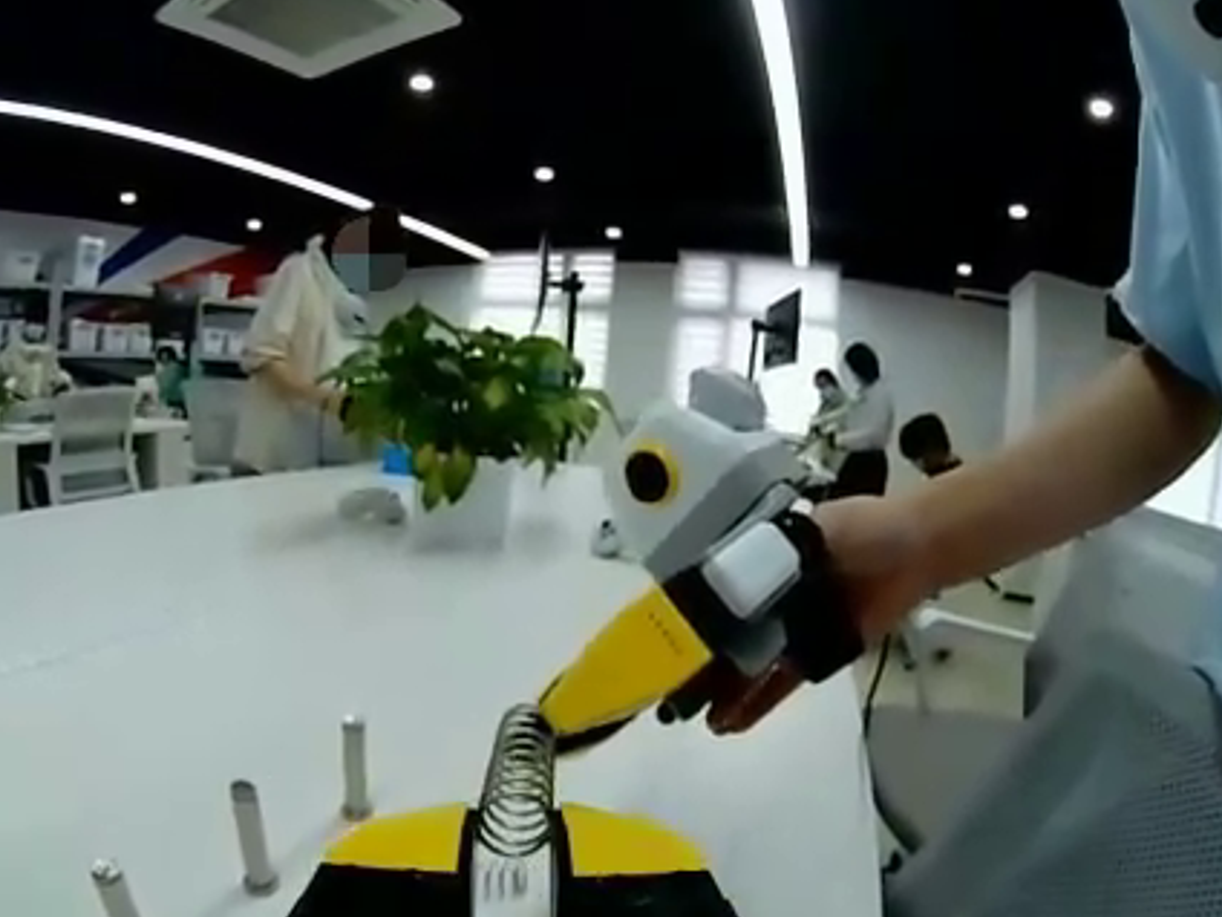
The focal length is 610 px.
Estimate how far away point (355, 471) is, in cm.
150.5
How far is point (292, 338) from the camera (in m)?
1.508
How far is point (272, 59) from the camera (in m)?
1.963
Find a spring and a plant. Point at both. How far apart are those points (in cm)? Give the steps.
Spring: at (523, 768), depth: about 13.1 cm
Plant: at (453, 393), depth: about 76.8 cm
Difference in the image plane: about 24.3 cm
Depth difference = 76.8 - 13.1 = 63.7 cm
Total distance = sqrt(difference in the image plane^2 + depth difference^2) = sqrt(24.3^2 + 63.7^2) = 68.2 cm
